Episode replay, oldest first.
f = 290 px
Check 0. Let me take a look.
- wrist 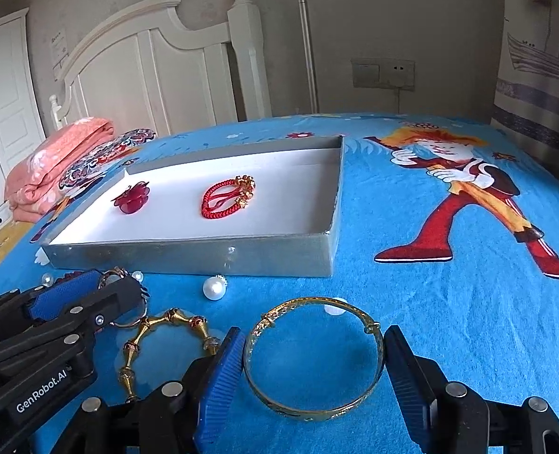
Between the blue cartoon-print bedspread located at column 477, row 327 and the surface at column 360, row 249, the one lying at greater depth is the surface at column 360, row 249.
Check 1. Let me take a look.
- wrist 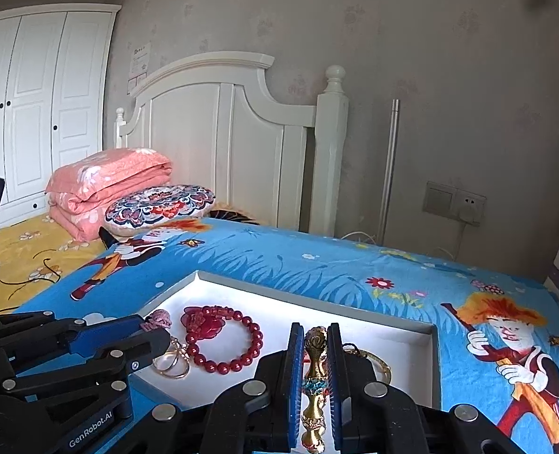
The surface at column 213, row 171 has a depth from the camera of 114.8 cm.
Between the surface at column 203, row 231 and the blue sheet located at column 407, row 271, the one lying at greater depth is the surface at column 203, row 231.
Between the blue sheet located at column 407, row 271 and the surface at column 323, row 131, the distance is 52.9 cm.
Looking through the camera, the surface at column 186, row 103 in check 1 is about 117.0 cm away.
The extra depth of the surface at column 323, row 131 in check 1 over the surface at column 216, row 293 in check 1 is 47.3 cm.
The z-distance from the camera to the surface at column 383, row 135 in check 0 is 37.8 cm.
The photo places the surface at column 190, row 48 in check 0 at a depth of 82.4 cm.
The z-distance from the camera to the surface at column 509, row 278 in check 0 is 13.5 cm.
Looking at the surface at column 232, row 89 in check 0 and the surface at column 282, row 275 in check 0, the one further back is the surface at column 232, row 89 in check 0.
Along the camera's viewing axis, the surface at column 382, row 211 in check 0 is 21.6 cm out.
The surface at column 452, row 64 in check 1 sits 60.4 cm from the camera.
